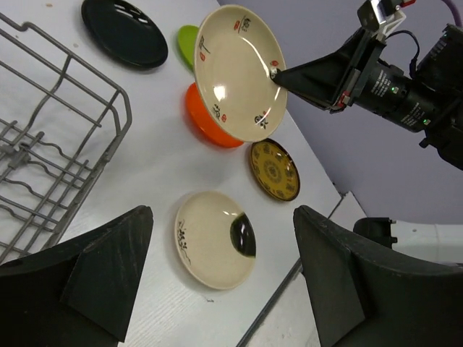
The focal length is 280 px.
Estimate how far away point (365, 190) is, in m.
0.808
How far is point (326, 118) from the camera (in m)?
0.803
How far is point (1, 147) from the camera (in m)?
0.295
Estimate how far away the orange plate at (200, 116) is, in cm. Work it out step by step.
Actual span ≈ 12.9 cm
Edge pixels: (186, 93), (230, 147)
Span in the image = √((230 − 186)² + (147 − 93)²) = 70 px
Distance from the camera = focal length × actual span ÷ span in the image = 280 × 12.9 ÷ 70 = 51.6 cm
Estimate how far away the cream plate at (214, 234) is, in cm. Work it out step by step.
Actual span ≈ 14.8 cm
Edge pixels: (199, 193), (231, 288)
Span in the image = √((231 − 199)² + (288 − 193)²) = 100 px
Distance from the camera = focal length × actual span ÷ span in the image = 280 × 14.8 ÷ 100 = 41.4 cm
